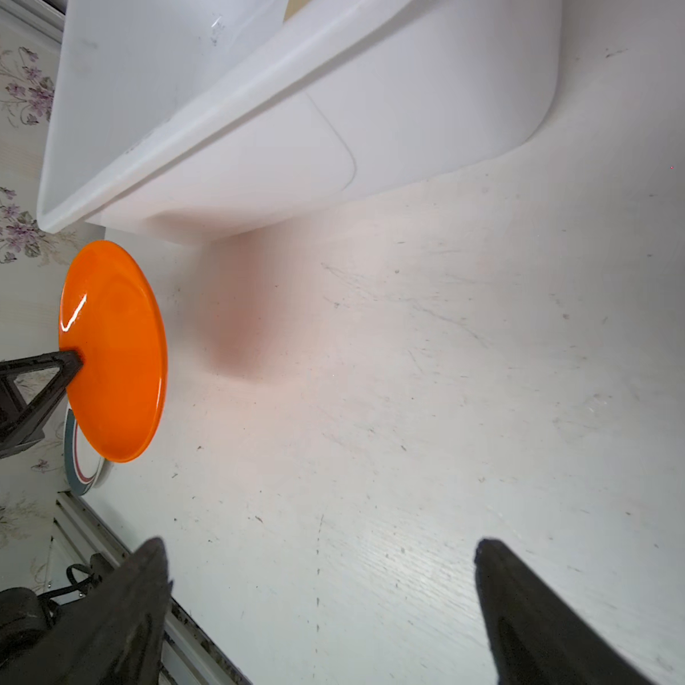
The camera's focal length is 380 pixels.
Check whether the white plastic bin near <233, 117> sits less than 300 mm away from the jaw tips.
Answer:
Yep
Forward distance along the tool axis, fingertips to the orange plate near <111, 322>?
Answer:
222 mm
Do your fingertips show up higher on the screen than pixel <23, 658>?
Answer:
Yep
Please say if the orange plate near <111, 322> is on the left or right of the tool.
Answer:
Left
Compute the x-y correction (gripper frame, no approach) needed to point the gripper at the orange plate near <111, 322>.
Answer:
168 mm to the left / 40 mm down
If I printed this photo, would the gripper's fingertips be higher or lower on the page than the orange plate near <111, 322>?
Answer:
Lower
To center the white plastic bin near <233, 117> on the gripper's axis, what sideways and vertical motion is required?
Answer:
35 mm to the left / 94 mm up
